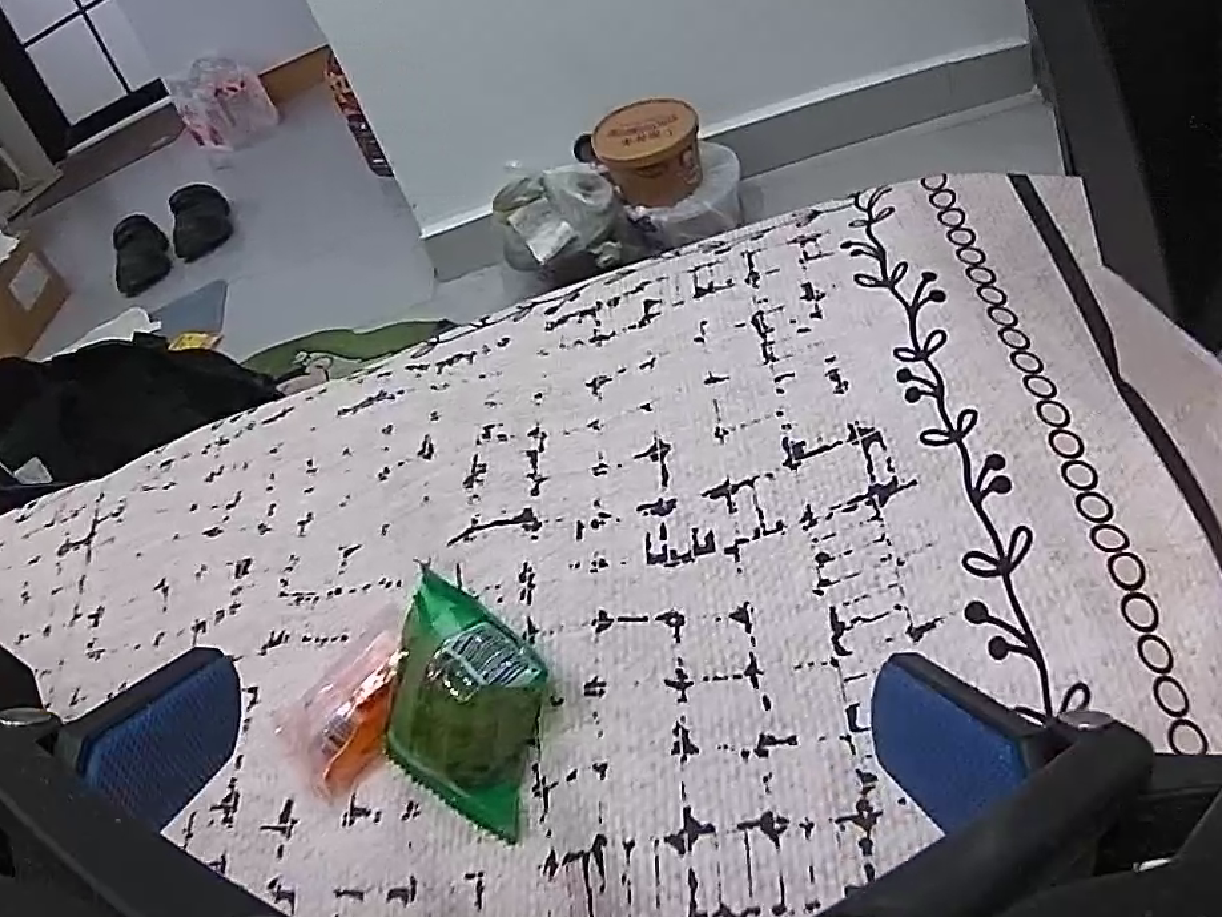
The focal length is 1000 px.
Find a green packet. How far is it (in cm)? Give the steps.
Pixel: (469, 696)
Edge pixels: (397, 691), (538, 718)
Apparent size = sqrt((538 - 397)**2 + (718 - 691)**2) = 144 px
Actual size ~ 3.6 cm
Distance from the camera = focal length * actual size / apparent size = 1000 * 3.6 / 144 = 25.0 cm
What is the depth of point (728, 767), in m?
0.218
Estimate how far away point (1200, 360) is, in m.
0.202
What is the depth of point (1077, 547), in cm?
21.3
